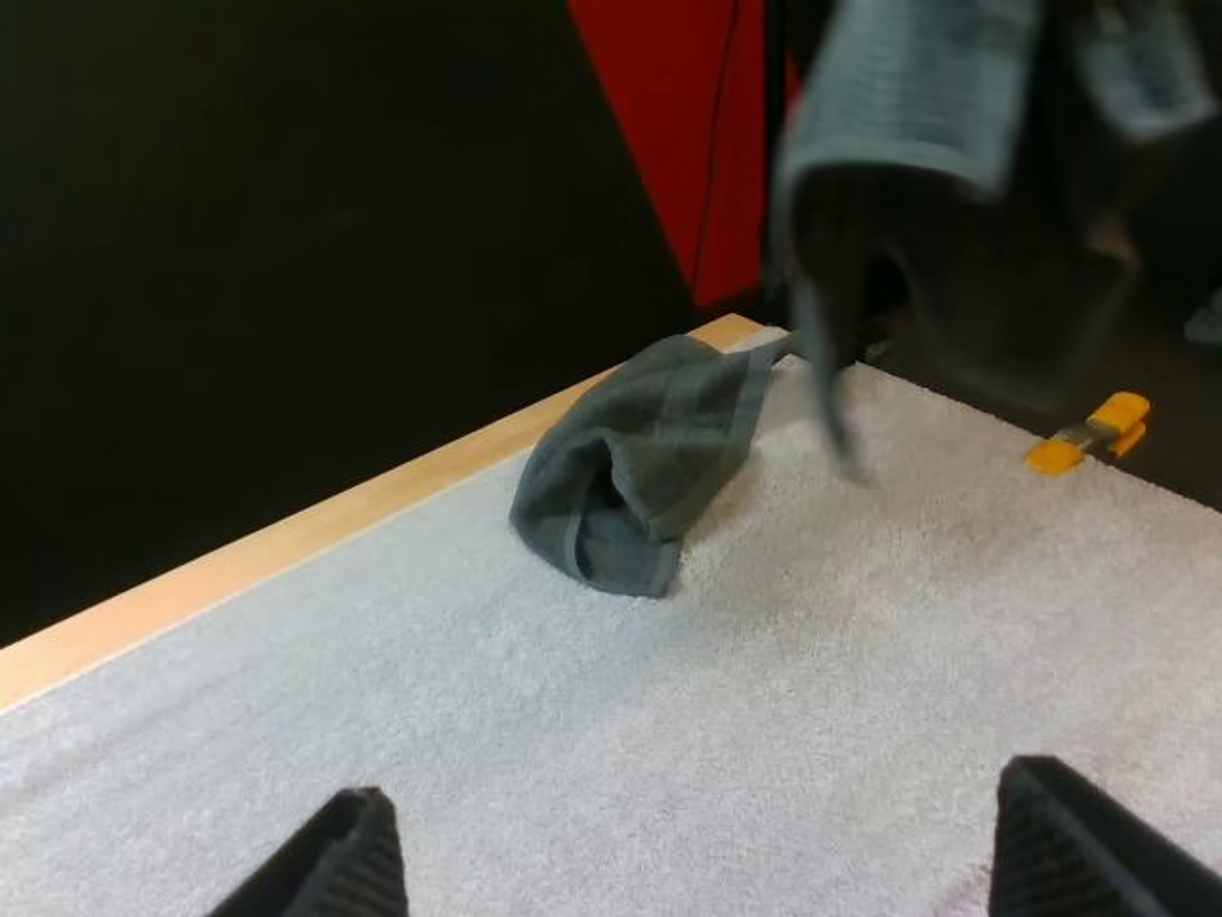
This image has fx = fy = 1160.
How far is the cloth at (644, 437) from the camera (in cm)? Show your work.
Physical size ≈ 10.9 cm
Opposite edges: (580, 399), (723, 484)
Size in pixels = √((723 - 580)² + (484 - 399)²) = 166 px
Distance = focal length · physical size / size in pixels = 1160 · 10.9 / 166 = 76.2 cm
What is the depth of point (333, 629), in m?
0.556
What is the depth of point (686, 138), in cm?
136.4
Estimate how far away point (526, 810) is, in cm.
47.5
